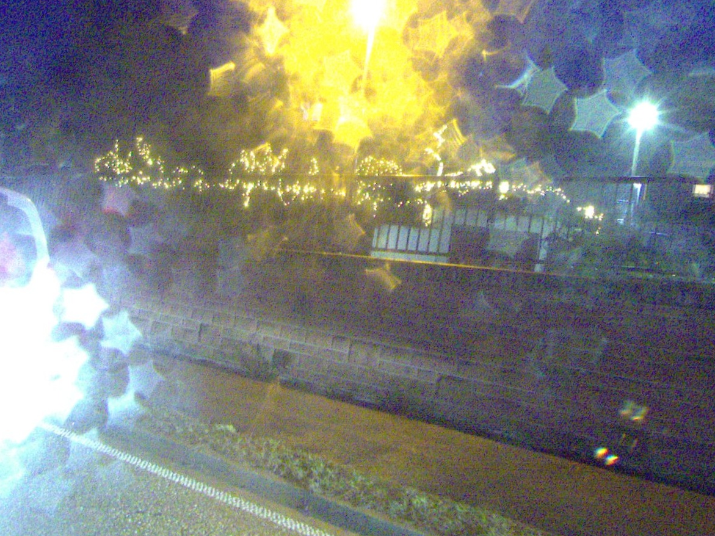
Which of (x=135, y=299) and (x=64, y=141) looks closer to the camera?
(x=135, y=299)

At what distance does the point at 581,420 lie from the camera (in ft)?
20.3

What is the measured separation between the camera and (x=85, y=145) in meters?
34.1

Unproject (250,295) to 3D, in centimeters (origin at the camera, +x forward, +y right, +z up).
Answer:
(809, -147, -36)

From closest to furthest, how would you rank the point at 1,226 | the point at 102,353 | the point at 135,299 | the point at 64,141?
the point at 1,226, the point at 102,353, the point at 135,299, the point at 64,141

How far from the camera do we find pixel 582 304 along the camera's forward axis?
6.30 metres

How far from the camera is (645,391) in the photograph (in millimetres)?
5995

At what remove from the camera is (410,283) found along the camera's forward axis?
280 inches

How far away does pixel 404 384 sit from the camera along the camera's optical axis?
6954mm

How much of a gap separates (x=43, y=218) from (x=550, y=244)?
18001 mm

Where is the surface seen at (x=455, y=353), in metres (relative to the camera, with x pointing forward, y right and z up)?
(6.79, 1.07, -0.91)

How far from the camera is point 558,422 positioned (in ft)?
20.6

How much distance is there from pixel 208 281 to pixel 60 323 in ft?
13.7

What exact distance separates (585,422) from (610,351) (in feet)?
2.33

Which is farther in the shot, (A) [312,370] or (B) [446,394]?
(A) [312,370]

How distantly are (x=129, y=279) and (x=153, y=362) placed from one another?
1421mm

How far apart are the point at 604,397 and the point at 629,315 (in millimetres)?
796

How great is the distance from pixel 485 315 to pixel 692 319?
1877mm

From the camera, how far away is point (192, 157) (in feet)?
70.4

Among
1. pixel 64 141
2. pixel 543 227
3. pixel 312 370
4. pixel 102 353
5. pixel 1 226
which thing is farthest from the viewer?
pixel 64 141

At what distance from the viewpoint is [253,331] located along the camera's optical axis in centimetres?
799

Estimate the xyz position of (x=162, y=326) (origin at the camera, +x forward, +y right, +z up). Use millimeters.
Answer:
(8781, -2938, -850)
